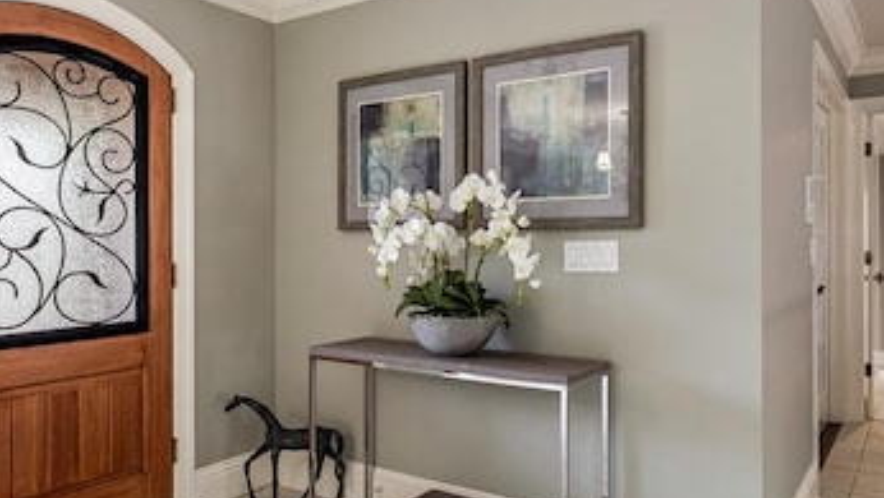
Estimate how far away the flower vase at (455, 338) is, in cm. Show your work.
Edges: (409, 327), (499, 327)
Physical size ≈ 34.2 cm
Apparent size = 499 − 409 = 90 px
Focal length ≈ 720 px
Distance from the camera = focal length × physical size ÷ apparent size = 720 × 34.2 ÷ 90 = 273.6 cm
